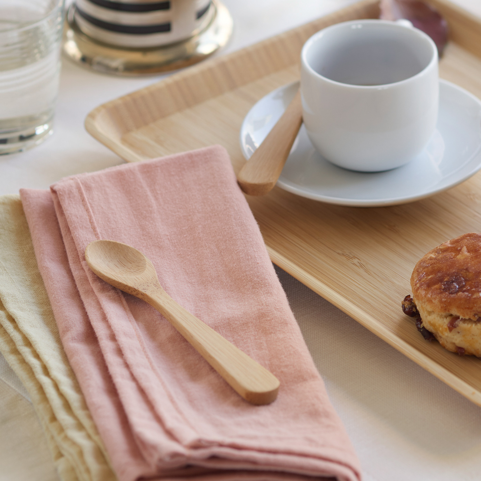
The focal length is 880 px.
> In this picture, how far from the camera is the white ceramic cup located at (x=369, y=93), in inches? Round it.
About 17 inches from the camera.
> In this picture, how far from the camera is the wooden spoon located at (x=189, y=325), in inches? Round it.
About 15 inches from the camera.
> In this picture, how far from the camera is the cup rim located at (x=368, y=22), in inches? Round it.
About 19 inches from the camera.
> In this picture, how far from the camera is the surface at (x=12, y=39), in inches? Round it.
About 20 inches from the camera.
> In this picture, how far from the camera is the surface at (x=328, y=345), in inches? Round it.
About 16 inches from the camera.
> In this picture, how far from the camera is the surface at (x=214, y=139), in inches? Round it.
About 21 inches from the camera.
